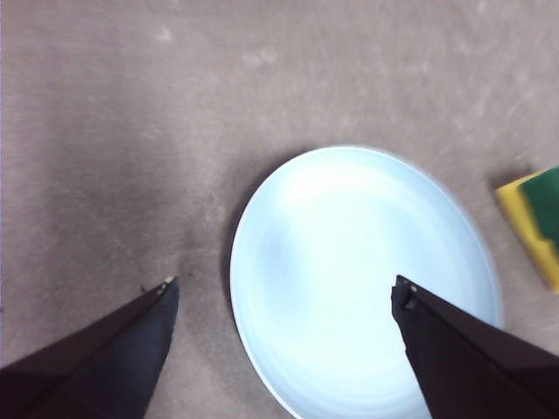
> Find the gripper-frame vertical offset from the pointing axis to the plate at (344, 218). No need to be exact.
Down: 4 centimetres.
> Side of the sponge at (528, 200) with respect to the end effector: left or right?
Right.
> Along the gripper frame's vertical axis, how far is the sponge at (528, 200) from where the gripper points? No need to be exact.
Down: 5 centimetres.
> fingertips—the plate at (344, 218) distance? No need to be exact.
Approx. 18 centimetres.
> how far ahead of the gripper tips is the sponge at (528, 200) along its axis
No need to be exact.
Approx. 23 centimetres.
